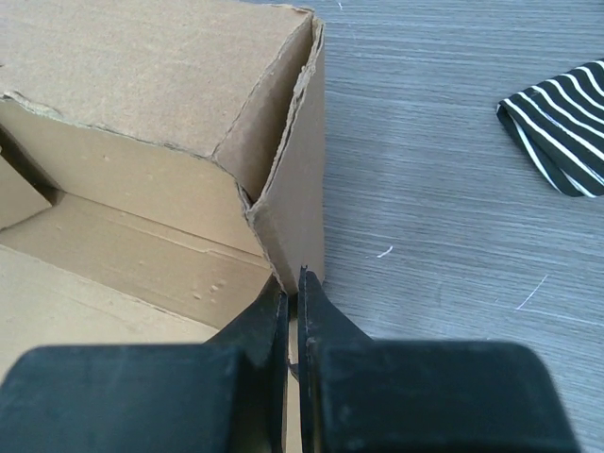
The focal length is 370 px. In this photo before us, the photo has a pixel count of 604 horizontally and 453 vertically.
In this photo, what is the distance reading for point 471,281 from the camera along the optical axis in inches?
9.31

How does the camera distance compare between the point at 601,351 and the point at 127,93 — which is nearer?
the point at 127,93

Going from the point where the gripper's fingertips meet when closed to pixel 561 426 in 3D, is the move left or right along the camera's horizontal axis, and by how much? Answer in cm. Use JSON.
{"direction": "right", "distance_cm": 2.4}

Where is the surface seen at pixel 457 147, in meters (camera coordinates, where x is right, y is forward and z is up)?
(0.108, 0.249, 0.056)

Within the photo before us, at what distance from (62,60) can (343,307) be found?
202 millimetres

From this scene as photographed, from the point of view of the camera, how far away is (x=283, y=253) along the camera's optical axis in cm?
10.4

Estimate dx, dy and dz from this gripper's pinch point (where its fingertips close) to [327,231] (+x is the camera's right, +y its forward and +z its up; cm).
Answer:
(2.3, 10.9, 1.7)

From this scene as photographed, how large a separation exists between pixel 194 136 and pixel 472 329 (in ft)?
0.711

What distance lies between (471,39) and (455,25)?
0.016 metres

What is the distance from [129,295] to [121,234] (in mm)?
45

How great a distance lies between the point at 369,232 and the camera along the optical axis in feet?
0.830

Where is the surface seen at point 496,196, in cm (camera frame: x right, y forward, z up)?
(13.0, 24.0, 2.2)

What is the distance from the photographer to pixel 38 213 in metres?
0.283

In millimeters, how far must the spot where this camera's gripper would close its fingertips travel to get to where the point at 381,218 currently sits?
122

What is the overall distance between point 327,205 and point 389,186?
44mm

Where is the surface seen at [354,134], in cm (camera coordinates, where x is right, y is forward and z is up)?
(4.1, 26.4, 6.9)

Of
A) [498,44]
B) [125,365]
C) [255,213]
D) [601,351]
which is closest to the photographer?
[125,365]

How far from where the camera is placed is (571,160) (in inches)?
8.45

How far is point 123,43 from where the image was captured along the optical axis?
0.350ft

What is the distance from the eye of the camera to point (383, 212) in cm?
25.3

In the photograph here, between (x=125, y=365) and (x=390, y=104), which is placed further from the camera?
(x=390, y=104)

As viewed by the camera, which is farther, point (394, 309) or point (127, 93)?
point (394, 309)

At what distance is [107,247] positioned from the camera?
0.885 feet

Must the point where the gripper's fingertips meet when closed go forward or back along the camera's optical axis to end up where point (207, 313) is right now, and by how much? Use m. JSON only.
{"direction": "forward", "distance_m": 0.105}

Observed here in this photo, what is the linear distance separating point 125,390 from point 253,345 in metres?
0.045

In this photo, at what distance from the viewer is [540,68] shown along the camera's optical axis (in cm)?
24.4

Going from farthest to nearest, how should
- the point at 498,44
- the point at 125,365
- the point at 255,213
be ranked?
the point at 498,44 > the point at 255,213 > the point at 125,365
